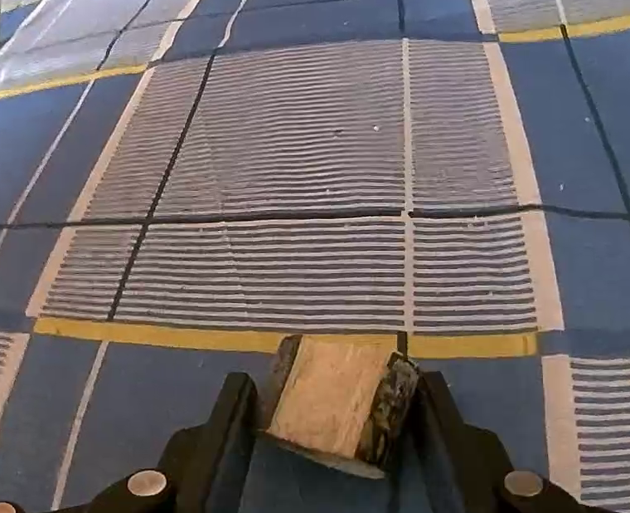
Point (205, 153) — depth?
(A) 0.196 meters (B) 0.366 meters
(A) 0.196 meters
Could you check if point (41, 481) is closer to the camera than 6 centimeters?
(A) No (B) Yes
(A) No
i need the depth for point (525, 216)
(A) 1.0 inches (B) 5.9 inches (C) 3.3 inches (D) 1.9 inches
(B) 5.9 inches
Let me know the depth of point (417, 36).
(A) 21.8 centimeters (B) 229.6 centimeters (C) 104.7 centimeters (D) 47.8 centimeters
(A) 21.8 centimeters
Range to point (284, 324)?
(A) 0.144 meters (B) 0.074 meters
(A) 0.144 meters
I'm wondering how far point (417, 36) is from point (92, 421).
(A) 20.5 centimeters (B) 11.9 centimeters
(A) 20.5 centimeters
